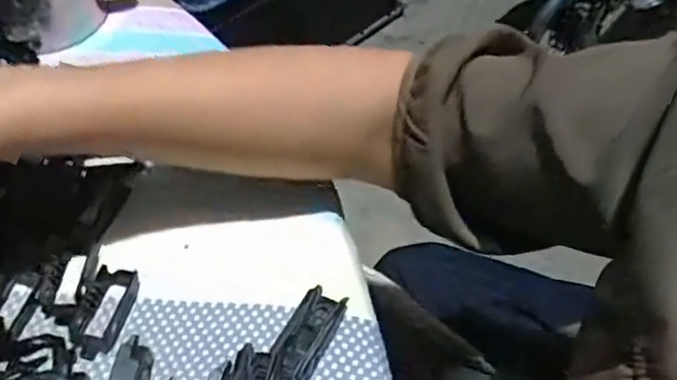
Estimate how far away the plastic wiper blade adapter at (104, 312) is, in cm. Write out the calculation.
Edge pixels: (126, 270), (81, 358)
True size: about 5.3 cm
Apparent size = sqrt((126 - 81)^2 + (358 - 270)^2) = 99 px
Focal length: about 630 px
Distance = focal length * true size / apparent size = 630 * 5.3 / 99 = 33.7 cm
